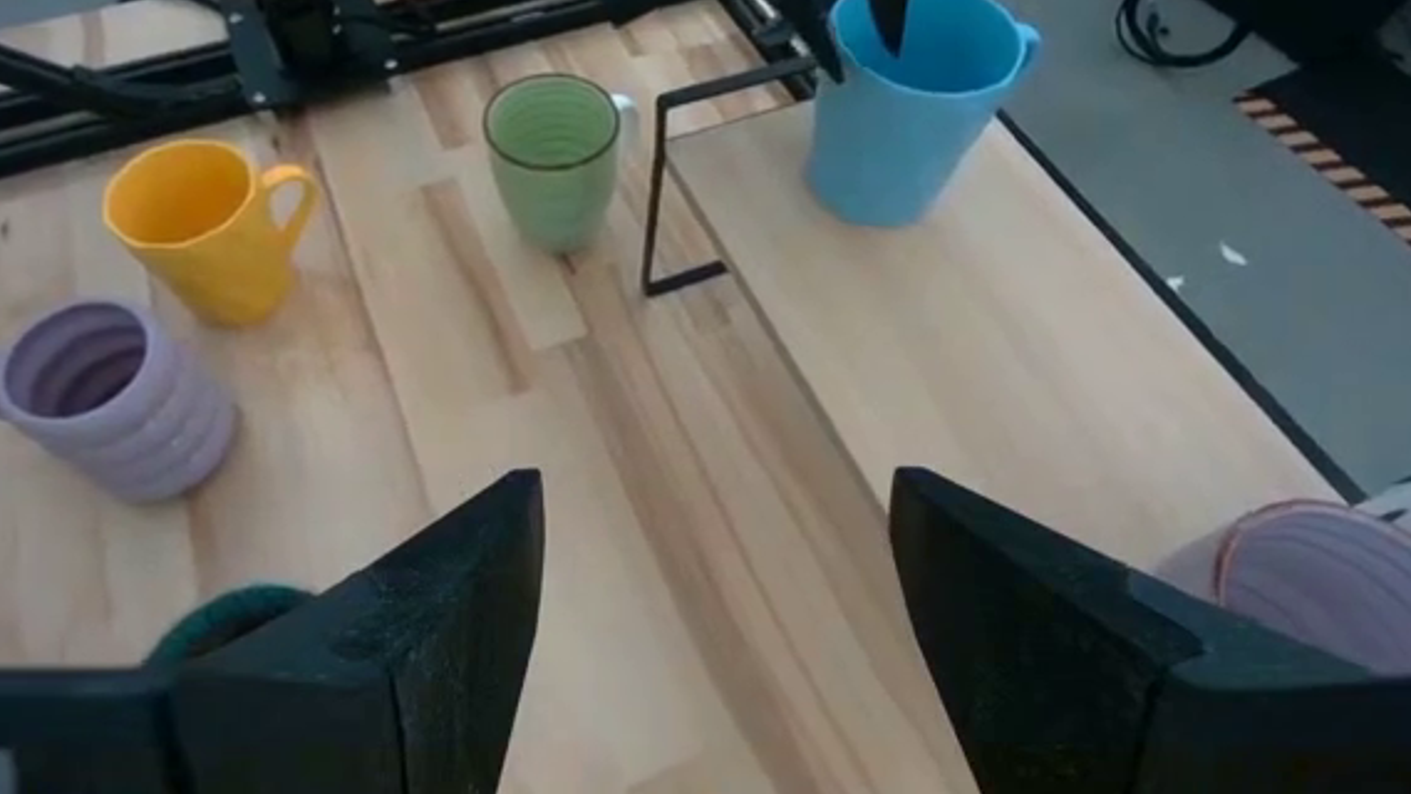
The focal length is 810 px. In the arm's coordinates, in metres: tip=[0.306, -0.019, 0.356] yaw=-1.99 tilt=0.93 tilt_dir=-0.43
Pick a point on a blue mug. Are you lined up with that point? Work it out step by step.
Blue mug: pixel (901, 120)
Going straight down, the gripper lands at: (661, 780)
Error right in the image: about 0.103 m
Error up in the image: about 0.245 m
Image right, in the arm's axes = (cos(yaw), sin(yaw)) = (cos(-1.99), sin(-1.99)) = (-0.407, -0.913)
Image up, in the arm's axes = (-sin(yaw), cos(yaw)) = (0.913, -0.407)
Move = error right * image right + error up * image up = 0.103 * (-0.407, -0.913) + 0.245 * (0.913, -0.407) = (0.182, -0.194) m
Goal = tip + move = (0.306, -0.019) + (0.182, -0.194) = (0.488, -0.213) m
Length of the move = sqrt(0.182^2 + (-0.194)^2) = 0.266 m
Lined up (within 0.02 m)? 0.266 >= 0.02, so no
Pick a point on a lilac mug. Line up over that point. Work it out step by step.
Lilac mug: pixel (107, 413)
Going straight down, the gripper lands at: (661, 780)
Error right in the image: about -0.284 m
Error up in the image: about 0.154 m
Image right, in the arm's axes = (cos(yaw), sin(yaw)) = (cos(-1.99), sin(-1.99)) = (-0.407, -0.913)
Image up, in the arm's axes = (-sin(yaw), cos(yaw)) = (0.913, -0.407)
Move = error right * image right + error up * image up = -0.284 * (-0.407, -0.913) + 0.154 * (0.913, -0.407) = (0.256, 0.197) m
Goal = tip + move = (0.306, -0.019) + (0.256, 0.197) = (0.562, 0.178) m
Length of the move = sqrt(0.256^2 + 0.197^2) = 0.323 m
Lined up before the move (within 0.02 m)? 0.323 >= 0.02, so no
